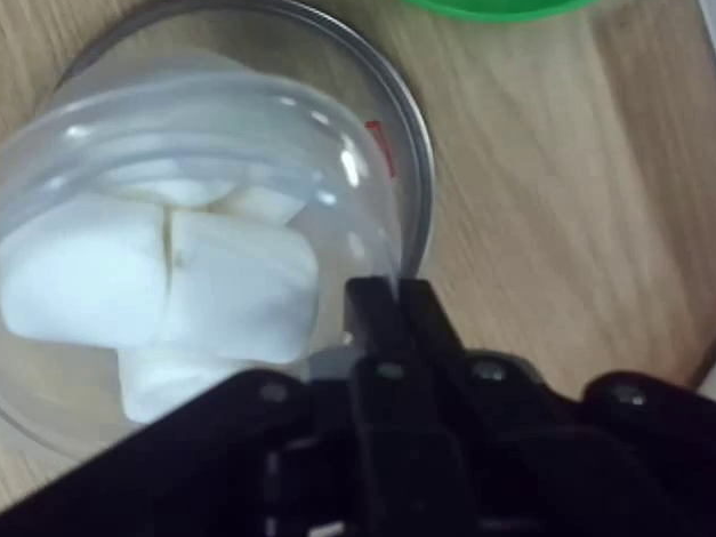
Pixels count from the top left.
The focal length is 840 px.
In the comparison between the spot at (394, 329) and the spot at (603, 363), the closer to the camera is the spot at (394, 329).
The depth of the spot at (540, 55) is 37cm.
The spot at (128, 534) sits 9cm from the camera.
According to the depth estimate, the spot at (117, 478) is 10cm from the camera.
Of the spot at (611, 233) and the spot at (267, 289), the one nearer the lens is the spot at (267, 289).
